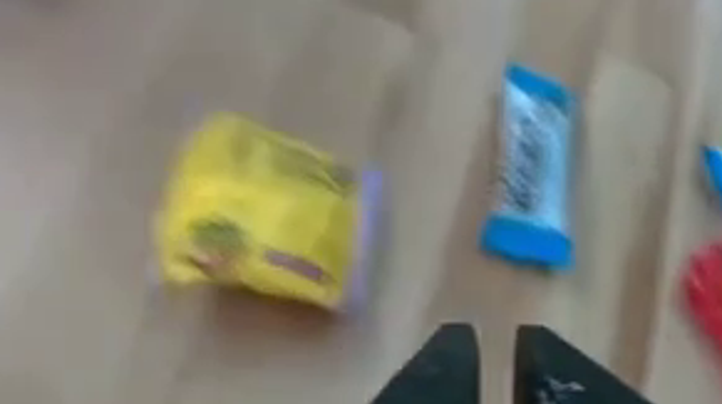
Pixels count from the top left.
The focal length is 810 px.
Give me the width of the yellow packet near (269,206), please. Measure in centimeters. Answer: 7.3 cm
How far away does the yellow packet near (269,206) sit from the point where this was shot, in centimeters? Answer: 27.7 cm
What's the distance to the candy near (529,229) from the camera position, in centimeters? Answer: 30.8 cm
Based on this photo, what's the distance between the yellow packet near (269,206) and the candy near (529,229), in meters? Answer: 0.099 m
